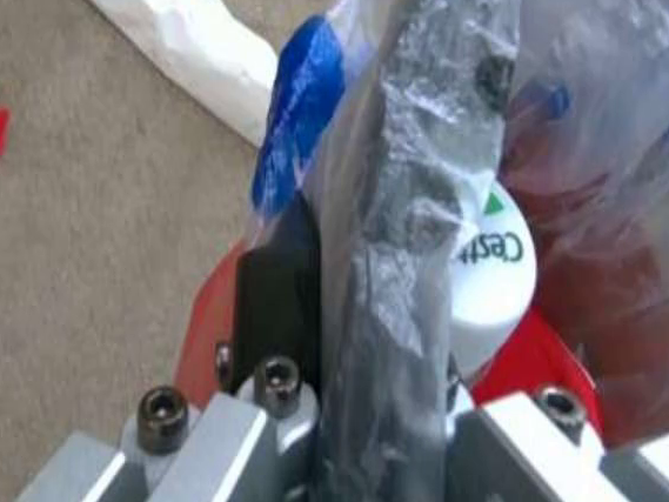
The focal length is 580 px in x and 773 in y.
the white tissue wad near (x=173, y=29) distance from lens - 57.3 cm
Euclidean distance point (x=13, y=286) to the white tissue wad near (x=173, y=29) - 25.5 cm
est. distance point (x=184, y=151) to point (x=175, y=422) - 51.8 cm
